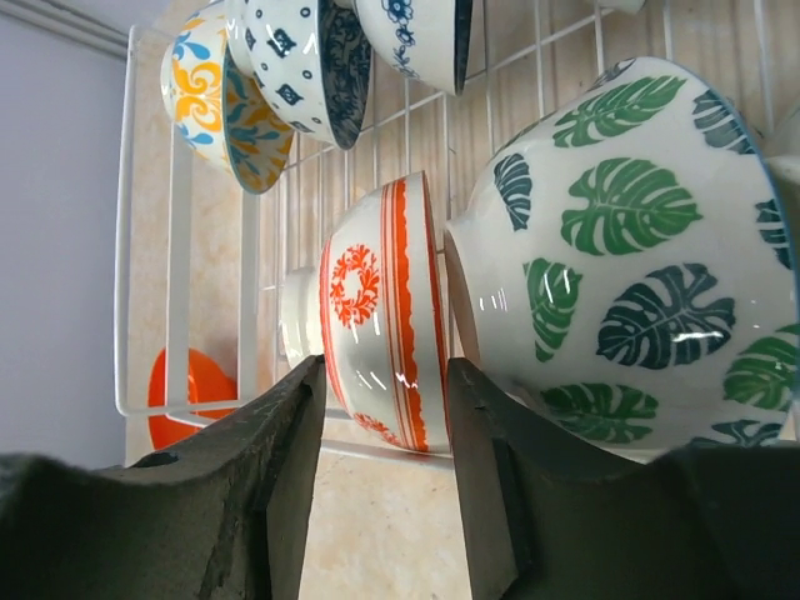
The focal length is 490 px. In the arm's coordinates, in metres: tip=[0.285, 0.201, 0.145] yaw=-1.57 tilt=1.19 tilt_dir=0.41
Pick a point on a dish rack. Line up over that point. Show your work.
Dish rack: pixel (515, 84)
Spot straight below the gripper: (387, 370)
Gap right in the image ≈ -0.023 m (as if seen from straight overhead; perspective puts the point's pixel right of the landing spot)
Gap up in the image ≈ 0.161 m
Image right, in the arm's axes = (cos(yaw), sin(yaw)) = (cos(-1.57), sin(-1.57)) = (0.001, -1.000)
Image up, in the arm's axes = (-sin(yaw), cos(yaw)) = (1.000, 0.001)
Move = gap right * image right + gap up * image up = -0.023 * (0.001, -1.000) + 0.161 * (1.000, 0.001) = (0.161, 0.023) m
Target = tip + move = (0.285, 0.201) + (0.161, 0.023) = (0.446, 0.224) m
Length of the move = sqrt(0.161^2 + 0.023^2) = 0.163 m
Lined up before the move (within 0.02 m)? 0.163 >= 0.02, so no
